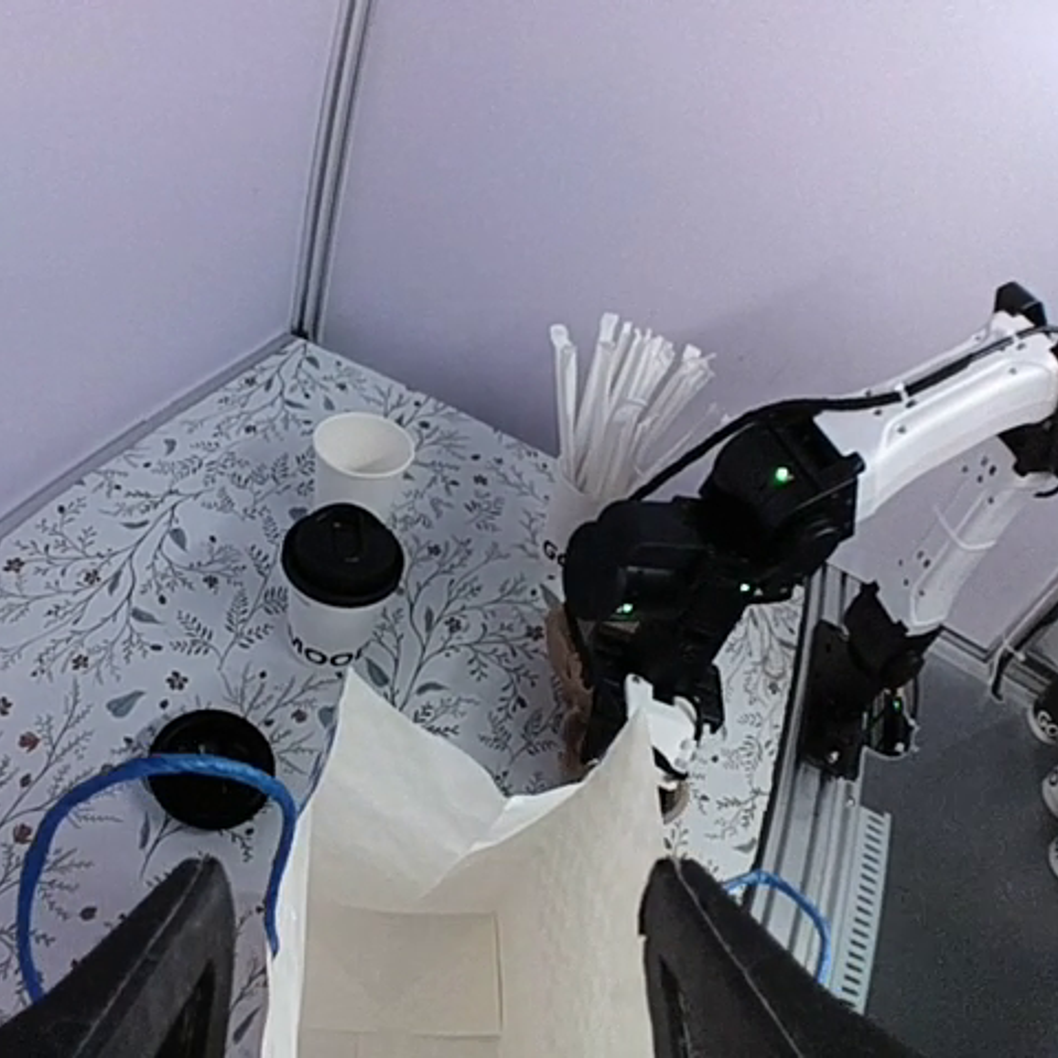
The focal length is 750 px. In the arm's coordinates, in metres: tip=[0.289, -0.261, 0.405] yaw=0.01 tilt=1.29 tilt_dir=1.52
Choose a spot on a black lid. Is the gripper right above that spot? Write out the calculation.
Black lid: at (342, 556)
Where the gripper would land: below the image
Gap right in the image ≈ -0.010 m
Gap up in the image ≈ 0.338 m
Image right, in the arm's axes = (cos(yaw), sin(yaw)) = (cos(0.01), sin(0.01)) = (1.000, 0.010)
Image up, in the arm's axes = (-sin(yaw), cos(yaw)) = (-0.010, 1.000)
Move = gap right × image right + gap up × image up = -0.010 × (1.000, 0.010) + 0.338 × (-0.010, 1.000) = (-0.013, 0.338) m
New position = tip + move = (0.289, -0.261) + (-0.013, 0.338) = (0.276, 0.077) m
Length of the move = √((-0.013)² + 0.338²) = 0.338 m
Lined up (within 0.02 m)? 0.338 ≥ 0.02, so no
